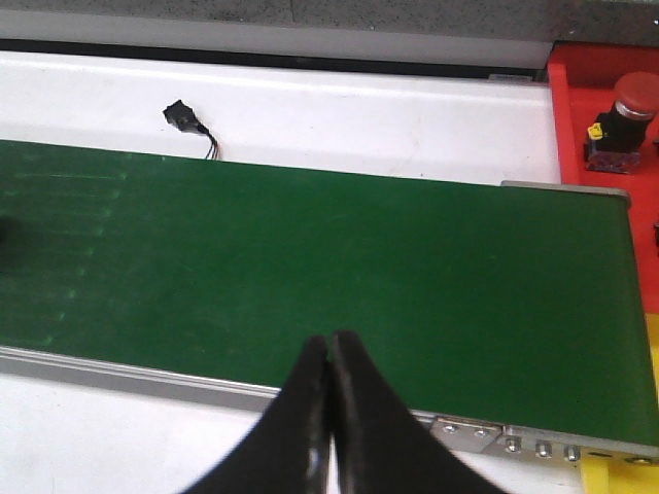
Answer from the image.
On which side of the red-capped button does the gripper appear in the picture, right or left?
left
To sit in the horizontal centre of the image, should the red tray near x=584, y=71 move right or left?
left
